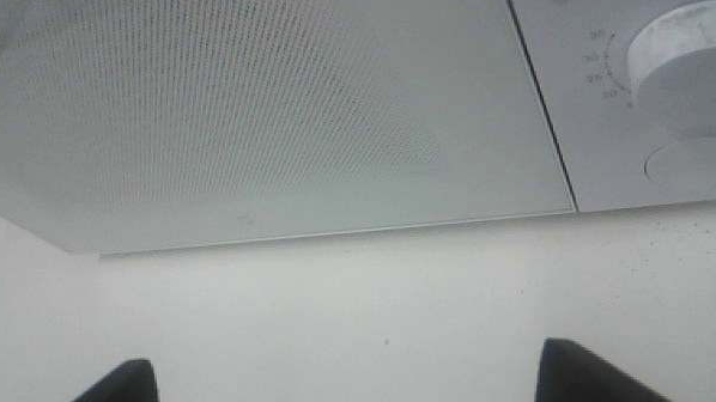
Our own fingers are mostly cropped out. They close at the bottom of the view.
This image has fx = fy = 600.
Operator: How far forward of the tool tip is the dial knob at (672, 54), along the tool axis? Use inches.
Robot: 3.2 in
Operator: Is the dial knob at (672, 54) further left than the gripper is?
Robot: no
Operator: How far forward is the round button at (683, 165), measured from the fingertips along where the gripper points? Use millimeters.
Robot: 112 mm
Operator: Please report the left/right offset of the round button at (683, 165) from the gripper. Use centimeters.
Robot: 13.0 cm right
